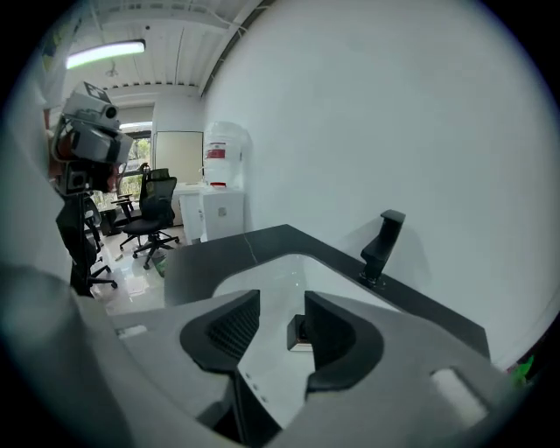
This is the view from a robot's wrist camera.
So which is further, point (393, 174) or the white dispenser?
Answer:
The white dispenser
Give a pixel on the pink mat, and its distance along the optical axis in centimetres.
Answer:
Can't see any pink mat
